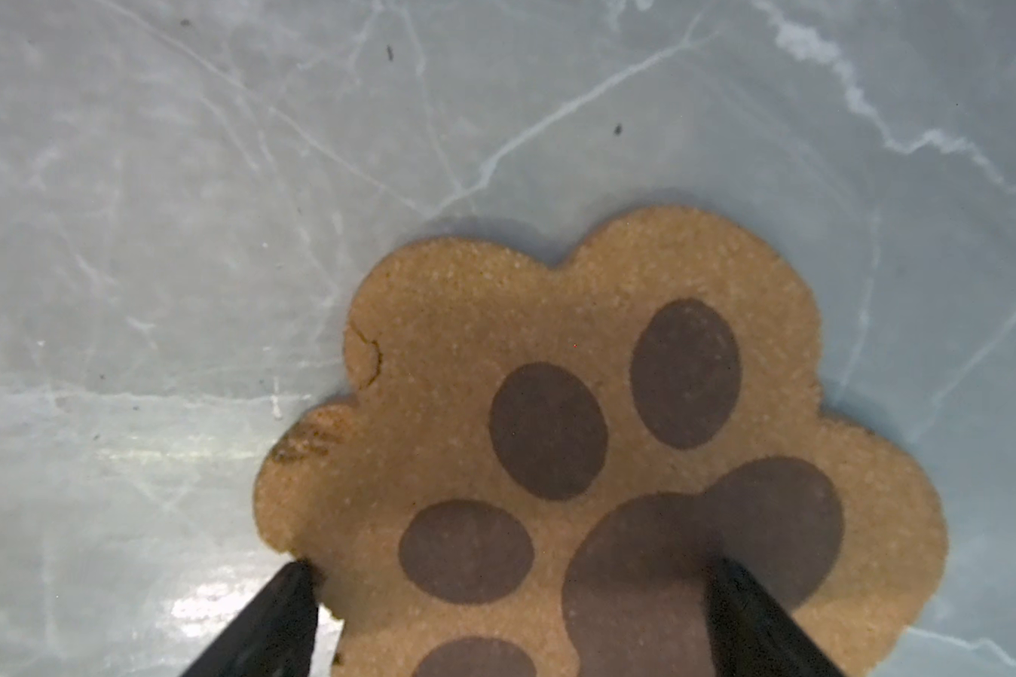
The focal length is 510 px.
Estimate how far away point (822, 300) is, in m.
0.094
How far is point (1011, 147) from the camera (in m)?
0.090
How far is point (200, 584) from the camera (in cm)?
10.0
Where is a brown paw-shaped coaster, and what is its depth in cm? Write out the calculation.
Position in the image: (579, 433)
Edge pixels: (273, 546), (902, 453)
Apparent size = √((902 - 273)² + (546 - 453)²) = 636 px
Actual size ≈ 11.8 cm
Distance from the camera = focal length · actual size / apparent size = 510 · 11.8 / 636 = 9.5 cm
